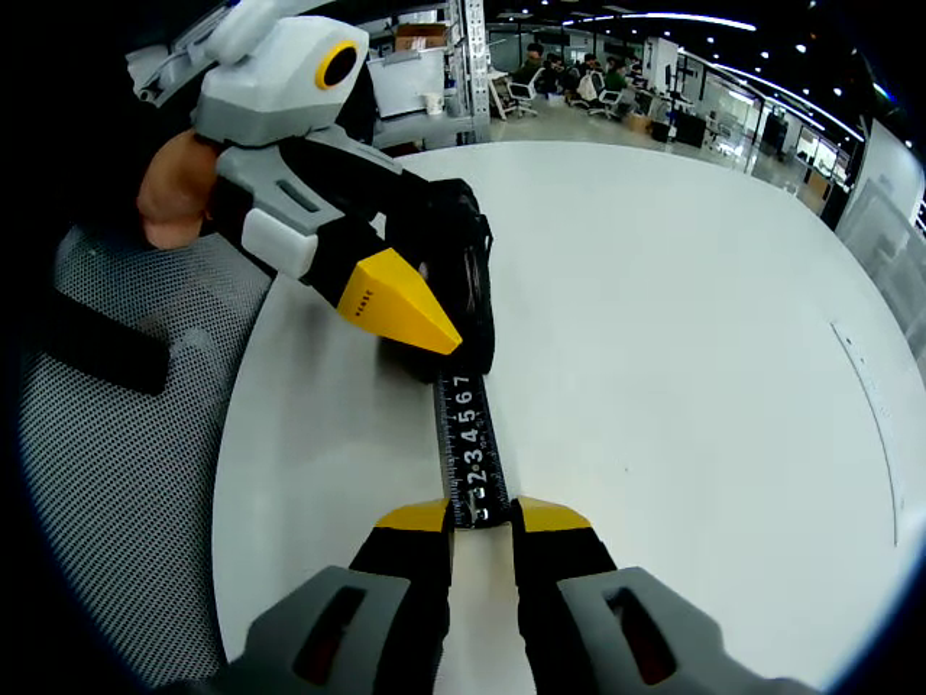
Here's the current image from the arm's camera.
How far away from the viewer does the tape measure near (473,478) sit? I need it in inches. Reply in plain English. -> Seen from the camera, the tape measure near (473,478) lies at a depth of 4.7 in.
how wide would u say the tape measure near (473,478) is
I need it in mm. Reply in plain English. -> The width across the tape measure near (473,478) works out to 24 mm.
